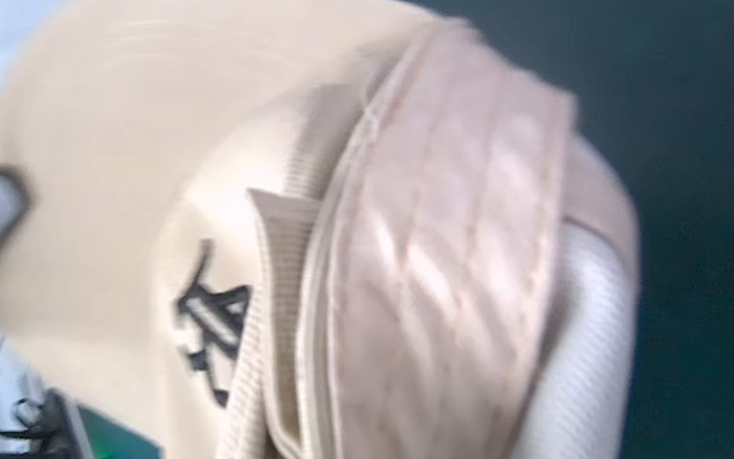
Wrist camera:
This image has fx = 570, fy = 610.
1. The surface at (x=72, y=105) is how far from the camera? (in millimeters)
180 mm
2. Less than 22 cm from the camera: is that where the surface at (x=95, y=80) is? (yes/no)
yes
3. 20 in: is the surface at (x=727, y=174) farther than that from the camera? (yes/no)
no
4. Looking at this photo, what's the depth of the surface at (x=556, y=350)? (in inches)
3.3 in
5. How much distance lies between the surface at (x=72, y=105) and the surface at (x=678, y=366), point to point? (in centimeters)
21.2 cm
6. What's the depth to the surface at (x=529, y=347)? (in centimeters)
8.1 cm
